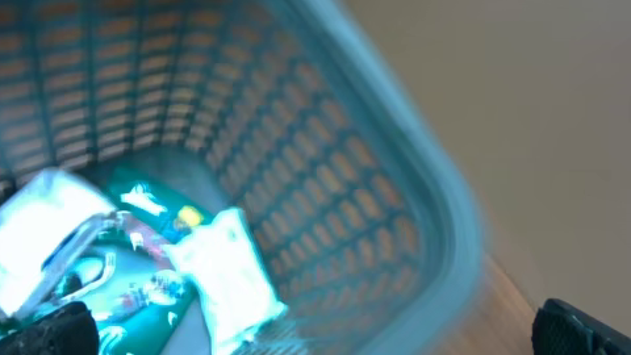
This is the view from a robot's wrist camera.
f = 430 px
(1) Please tell me the depth of pixel [490, 115] as seen from the camera.
Options: 57.3 centimetres | 16.2 centimetres | 107.7 centimetres | 30.5 centimetres
Solution: 57.3 centimetres
(2) Who is nearer to the camera, pixel [561, 278] or pixel [143, 196]?
Options: pixel [561, 278] | pixel [143, 196]
Solution: pixel [143, 196]
(3) Estimate the true distance between pixel [561, 278] and pixel [338, 183].
Options: 26.3 centimetres | 44.4 centimetres | 9.2 centimetres | 15.5 centimetres
Solution: 44.4 centimetres
(4) camera to pixel [398, 179] distance pls
Options: 30.4 centimetres | 61.3 centimetres
Solution: 30.4 centimetres
(5) Depth order question: does pixel [254, 138] come after pixel [338, 183] going away from the camera?
Options: Yes | No
Solution: Yes
